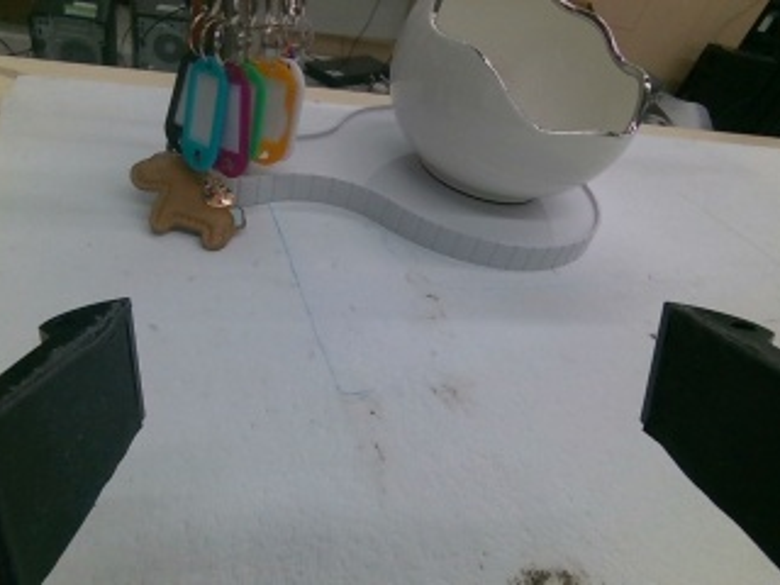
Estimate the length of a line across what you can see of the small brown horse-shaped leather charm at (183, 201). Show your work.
Actual span ≈ 3.2 cm
Endpoints: (152, 227), (205, 184)
Span in pixels = √((205 - 152)² + (227 - 184)²) = 68 px
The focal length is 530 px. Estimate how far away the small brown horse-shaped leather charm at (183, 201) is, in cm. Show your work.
Distance from the camera = focal length × actual span / span in pixels = 530 × 3.2 / 68 = 24.9 cm
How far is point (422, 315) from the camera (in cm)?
23.3
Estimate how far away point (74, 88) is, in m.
0.324
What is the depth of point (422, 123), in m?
0.270
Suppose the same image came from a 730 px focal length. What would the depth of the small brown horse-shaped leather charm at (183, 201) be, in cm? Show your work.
Distance from the camera = focal length × actual span / span in pixels = 730 × 3.2 / 68 = 34.4 cm
